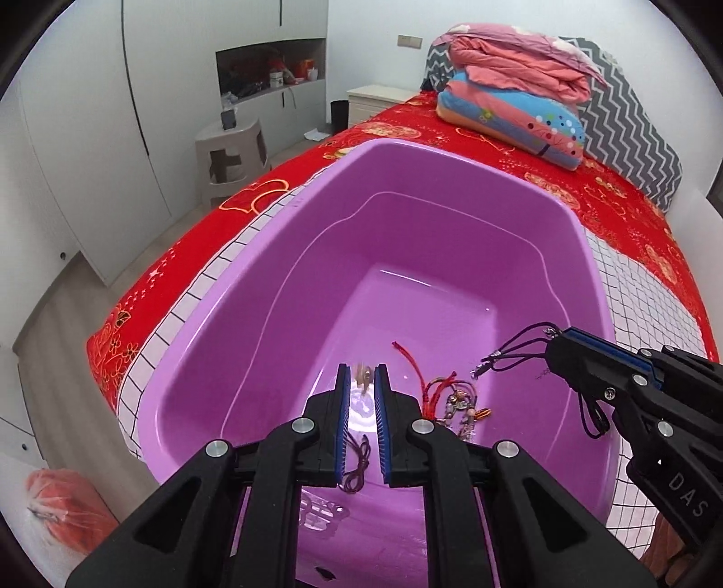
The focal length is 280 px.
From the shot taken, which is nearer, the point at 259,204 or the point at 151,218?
the point at 259,204

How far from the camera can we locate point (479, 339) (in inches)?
13.51

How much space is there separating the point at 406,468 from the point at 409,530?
232mm

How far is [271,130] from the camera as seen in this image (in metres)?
1.557

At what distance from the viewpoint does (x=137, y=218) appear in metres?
1.012

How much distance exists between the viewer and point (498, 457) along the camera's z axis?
62 millimetres

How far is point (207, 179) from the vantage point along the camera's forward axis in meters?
1.095

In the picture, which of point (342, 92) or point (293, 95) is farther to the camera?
point (342, 92)

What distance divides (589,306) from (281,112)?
2.039m

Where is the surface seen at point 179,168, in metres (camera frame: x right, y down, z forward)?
(-0.966, -0.706, 1.107)

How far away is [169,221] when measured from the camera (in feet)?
3.984

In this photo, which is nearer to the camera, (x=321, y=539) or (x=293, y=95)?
(x=321, y=539)

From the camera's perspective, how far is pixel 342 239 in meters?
0.274

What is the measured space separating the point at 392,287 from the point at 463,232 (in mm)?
124

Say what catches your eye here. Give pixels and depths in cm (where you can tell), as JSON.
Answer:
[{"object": "purple tub", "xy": [271, 281], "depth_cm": 17.9}, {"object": "pale blurred trinket", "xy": [363, 378]}]

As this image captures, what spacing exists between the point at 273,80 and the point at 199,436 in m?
2.198

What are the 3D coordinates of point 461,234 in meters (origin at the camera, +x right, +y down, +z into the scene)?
(0.124, -0.085, 0.324)

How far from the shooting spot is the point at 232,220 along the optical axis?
1.527ft
